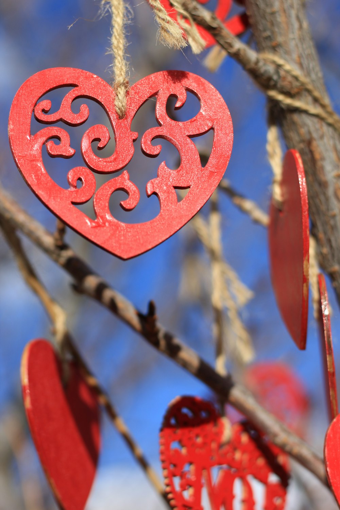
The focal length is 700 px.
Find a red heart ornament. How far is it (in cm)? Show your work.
Position in the image: (122, 154)
Opposite edges: (10, 137), (224, 168)
Size in the image = sqrt((224 - 10)^2 + (168 - 137)^2) = 216 px
True size ≈ 7.7 cm
Depth = focal length * true size / size in the image = 700 * 7.7 / 216 = 25.0 cm
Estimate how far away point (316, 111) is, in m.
0.284
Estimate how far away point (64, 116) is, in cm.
25.3
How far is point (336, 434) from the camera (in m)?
0.237
